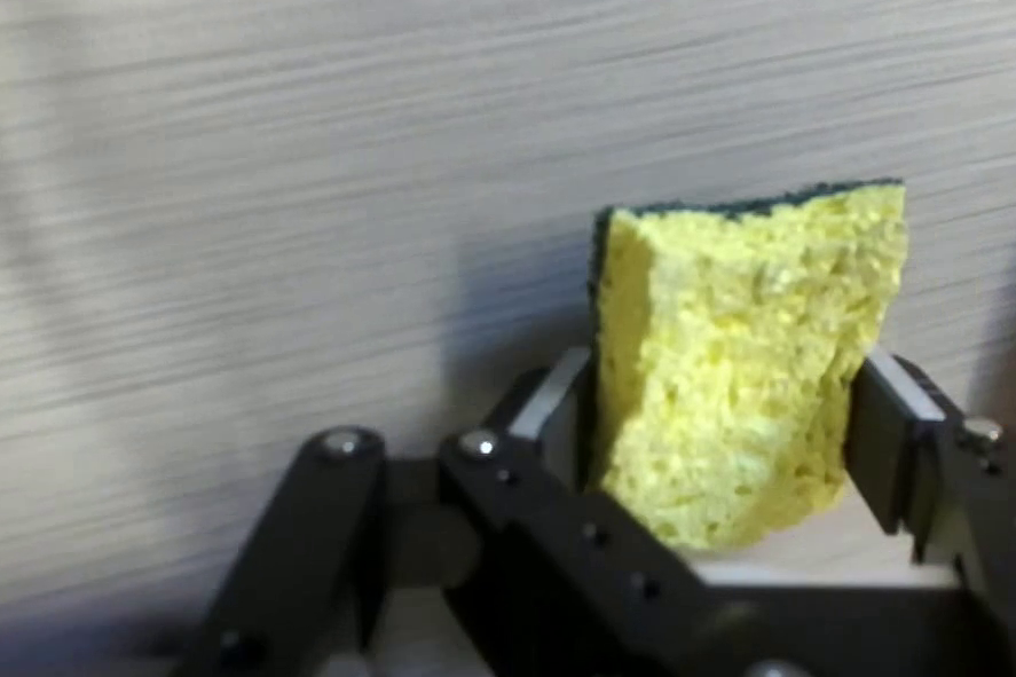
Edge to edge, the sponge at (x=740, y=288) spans 4.7cm.
